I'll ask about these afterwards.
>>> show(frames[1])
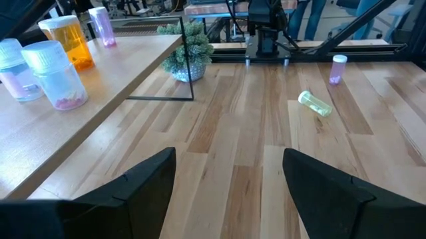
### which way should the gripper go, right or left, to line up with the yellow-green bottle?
right

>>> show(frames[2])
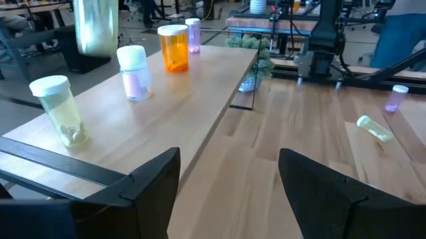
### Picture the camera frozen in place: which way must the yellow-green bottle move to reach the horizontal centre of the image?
right

